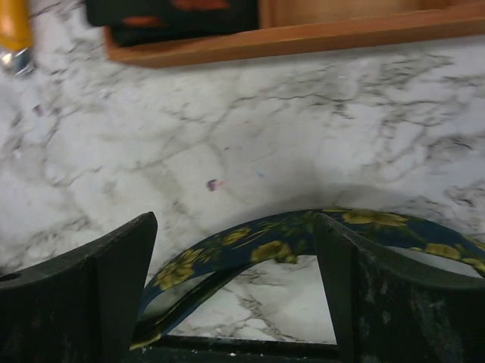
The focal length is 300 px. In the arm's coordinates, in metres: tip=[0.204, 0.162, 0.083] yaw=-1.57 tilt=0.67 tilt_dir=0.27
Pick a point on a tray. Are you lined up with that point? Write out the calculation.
Tray: pixel (395, 22)
Going straight down, the gripper lands at: (257, 189)
Offset right in the picture ≈ 0.073 m
Offset up in the picture ≈ 0.092 m
Picture right, in the arm's axes = (cos(yaw), sin(yaw)) = (cos(-1.57), sin(-1.57)) = (0.001, -1.000)
Picture up, in the arm's axes = (-sin(yaw), cos(yaw)) = (1.000, 0.001)
Move = offset right × picture right + offset up × picture up = 0.073 × (0.001, -1.000) + 0.092 × (1.000, 0.001) = (0.092, -0.073) m
Goal = tip + move = (0.204, 0.162) + (0.092, -0.073) = (0.296, 0.089) m
Distance to move = √(0.092² + (-0.073)²) = 0.117 m
Lined up (within 0.02 m)? 0.117 ≥ 0.02, so no
